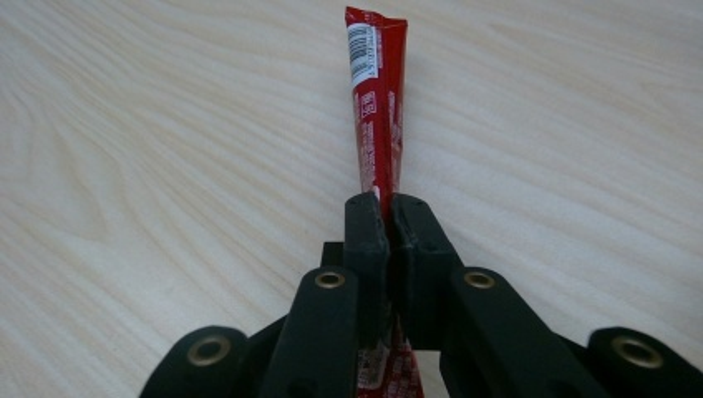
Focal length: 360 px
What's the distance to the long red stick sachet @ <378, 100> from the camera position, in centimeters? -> 11.0 centimeters
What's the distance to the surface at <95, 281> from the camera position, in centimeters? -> 14.8 centimeters
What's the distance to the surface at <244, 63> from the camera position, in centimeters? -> 18.7 centimeters
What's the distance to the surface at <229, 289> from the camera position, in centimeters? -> 14.2 centimeters
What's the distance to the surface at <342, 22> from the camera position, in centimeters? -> 19.1 centimeters
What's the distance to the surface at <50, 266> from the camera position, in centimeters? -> 15.3 centimeters
